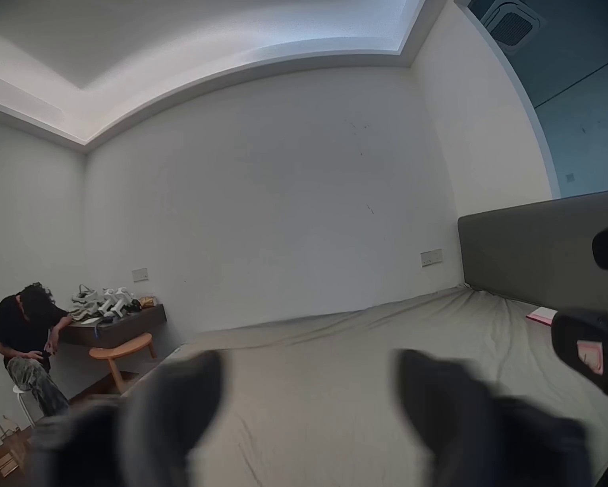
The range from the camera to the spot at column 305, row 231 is 1.46 m.
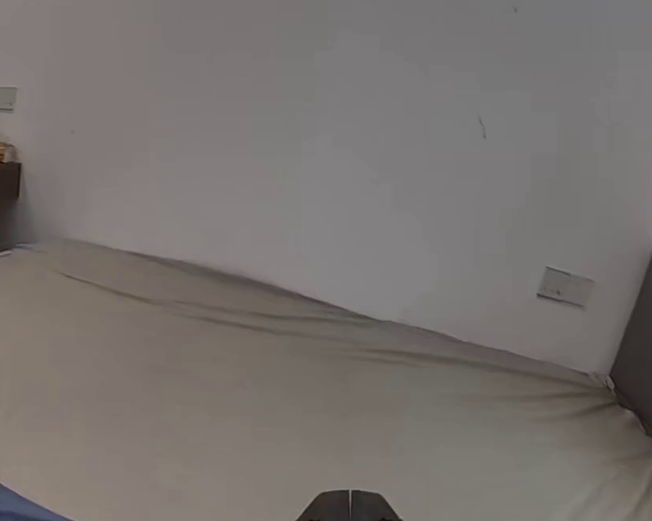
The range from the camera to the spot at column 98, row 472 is 0.52 m.
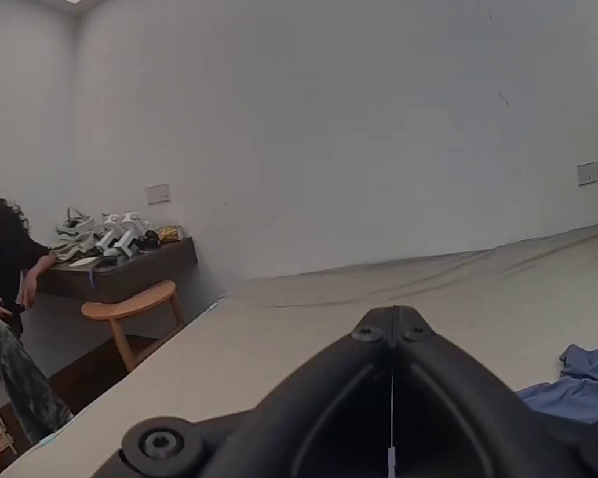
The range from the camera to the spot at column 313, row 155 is 1.44 m.
